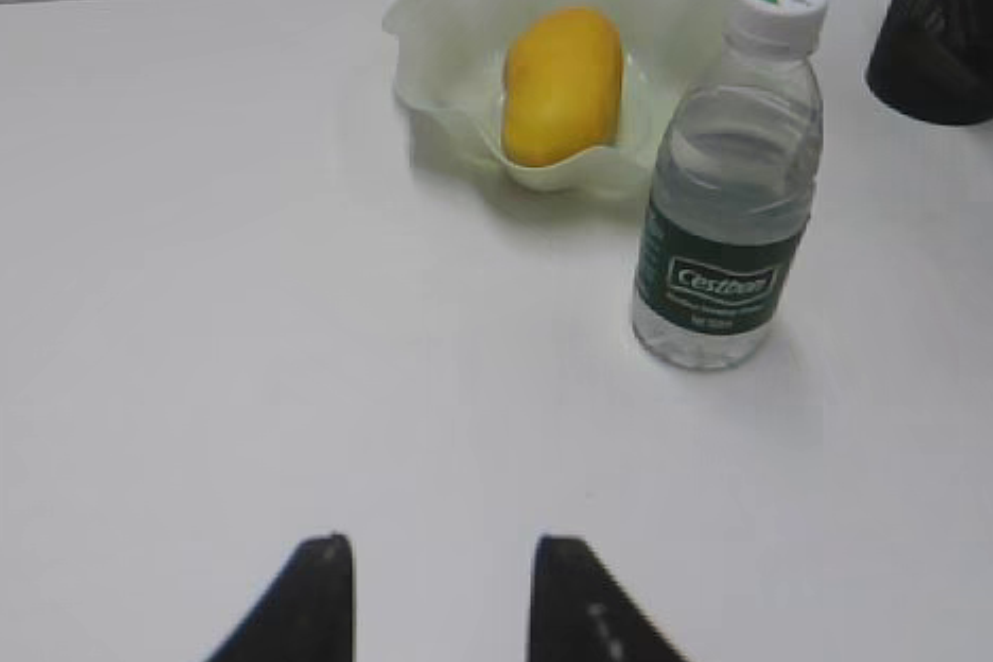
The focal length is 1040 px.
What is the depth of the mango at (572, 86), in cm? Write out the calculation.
True size ~ 5.8 cm
Edge pixels: (506, 86), (620, 86)
Apparent size = 620 - 506 = 114 px
Distance = focal length * true size / apparent size = 1040 * 5.8 / 114 = 52.9 cm
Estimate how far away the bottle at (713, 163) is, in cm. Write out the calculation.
True size ~ 5.8 cm
Edge pixels: (658, 152), (814, 184)
Apparent size = sqrt((814 - 658)**2 + (184 - 152)**2) = 159 px
Distance = focal length * true size / apparent size = 1040 * 5.8 / 159 = 37.9 cm
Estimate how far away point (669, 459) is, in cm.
42.3
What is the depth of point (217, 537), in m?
0.399
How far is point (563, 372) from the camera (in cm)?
45.5
